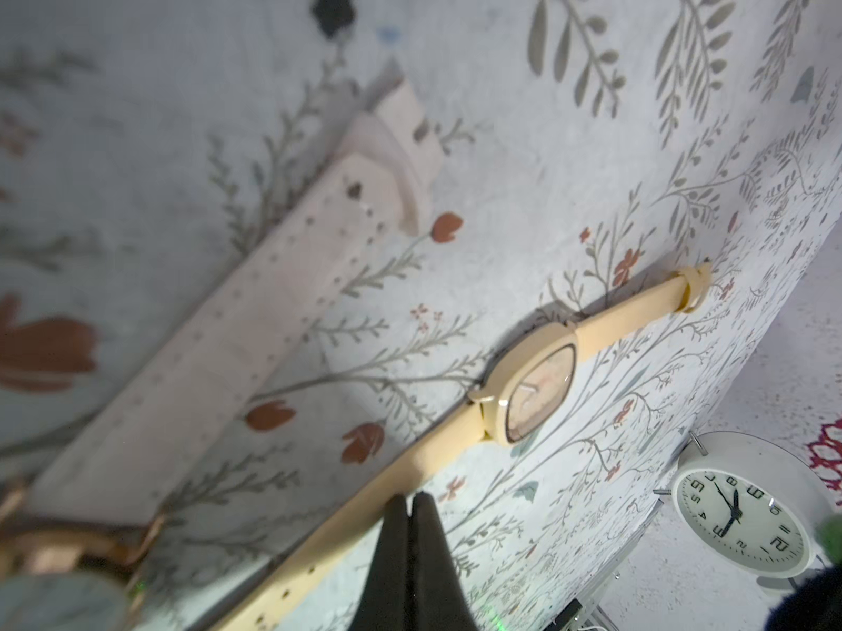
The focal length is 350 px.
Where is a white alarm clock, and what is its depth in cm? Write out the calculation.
Position in the image: (750, 496)
Edges: (724, 557), (778, 446)
Apparent size = √((778 - 724)² + (557 - 446)²) = 123 px
Real size ≈ 12.3 cm
Distance from the camera = focal length · real size / apparent size = 350 · 12.3 / 123 = 35.0 cm
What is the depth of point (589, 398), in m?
0.150
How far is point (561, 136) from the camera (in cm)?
7.2
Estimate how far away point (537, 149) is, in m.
0.070
